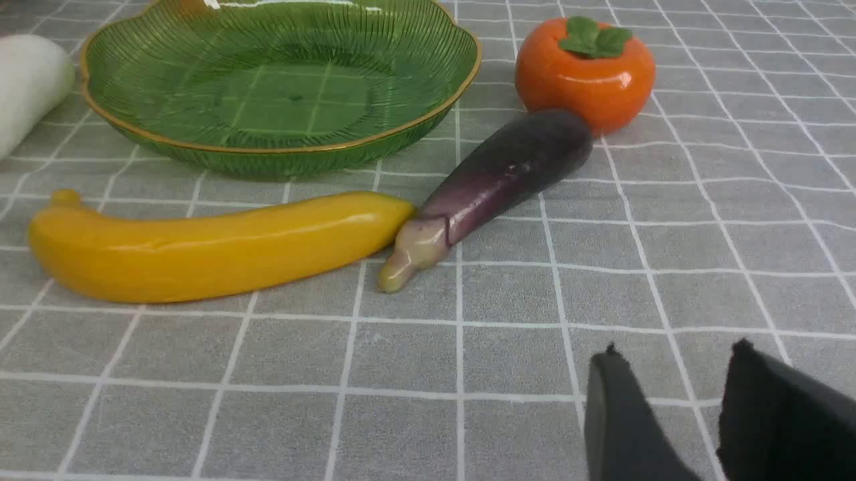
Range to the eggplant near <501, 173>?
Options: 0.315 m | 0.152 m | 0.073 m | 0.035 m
0.315 m
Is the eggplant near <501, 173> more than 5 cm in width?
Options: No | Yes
No
